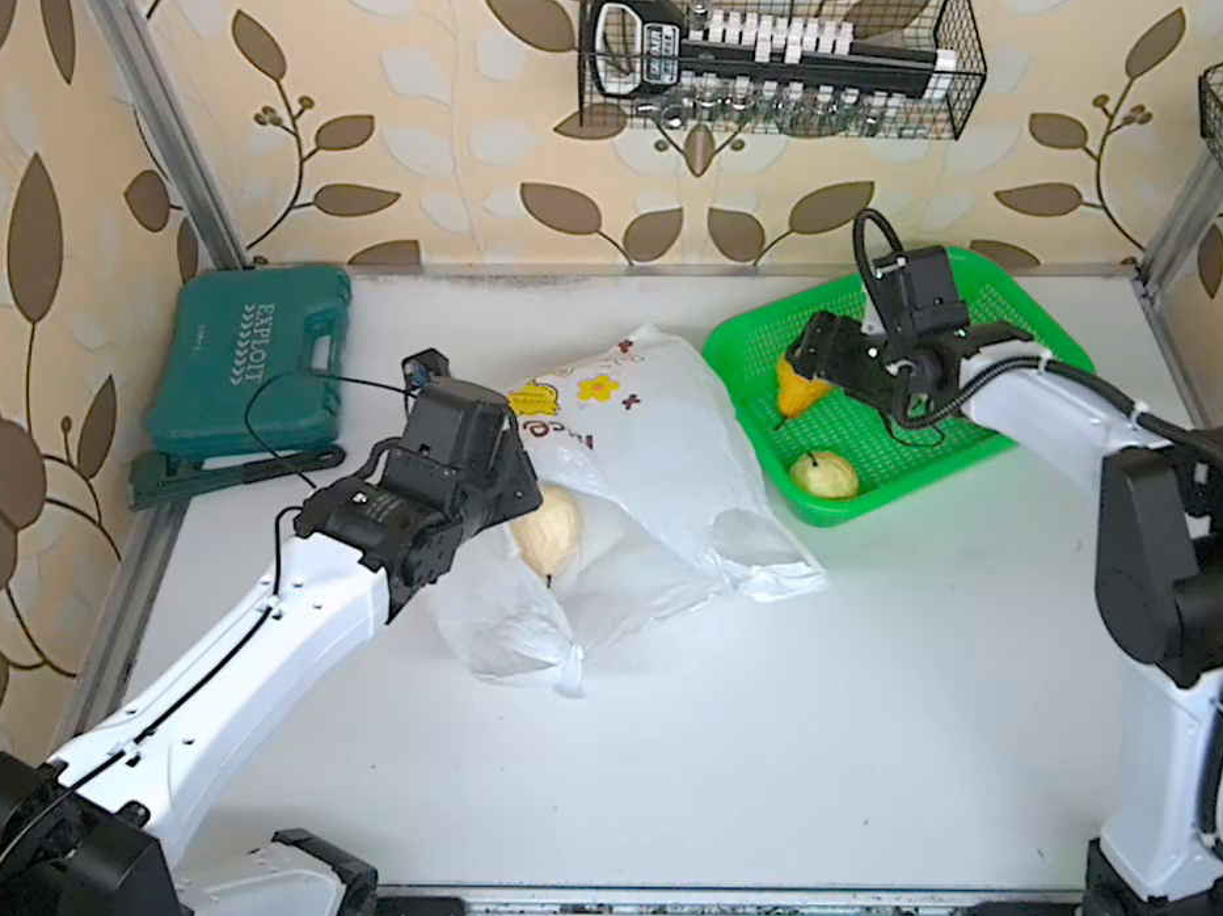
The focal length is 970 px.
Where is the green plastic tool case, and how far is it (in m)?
(252, 364), 1.082 m
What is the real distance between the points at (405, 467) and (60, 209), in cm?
53.9
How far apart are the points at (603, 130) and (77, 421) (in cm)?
64.1
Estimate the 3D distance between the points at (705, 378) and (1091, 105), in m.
0.553
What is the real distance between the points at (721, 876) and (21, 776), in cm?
55.7
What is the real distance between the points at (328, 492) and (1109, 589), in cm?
48.0
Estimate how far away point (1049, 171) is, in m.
1.148
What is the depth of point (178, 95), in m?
1.085
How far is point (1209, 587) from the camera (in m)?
0.552
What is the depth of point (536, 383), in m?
0.908
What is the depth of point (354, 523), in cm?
57.5
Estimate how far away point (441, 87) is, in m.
1.060
